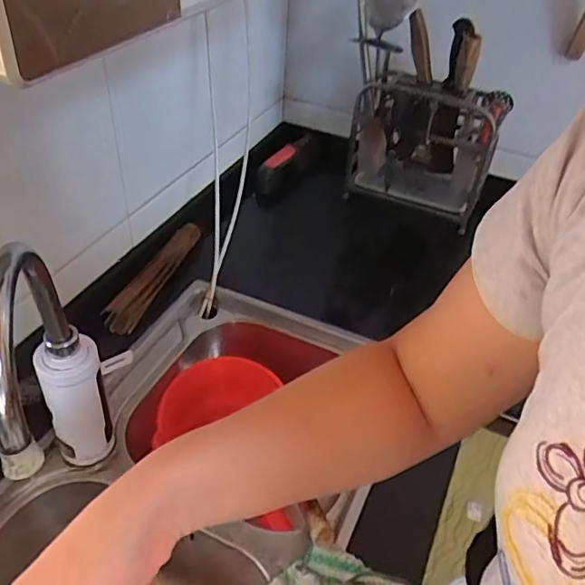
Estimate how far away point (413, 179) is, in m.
1.020
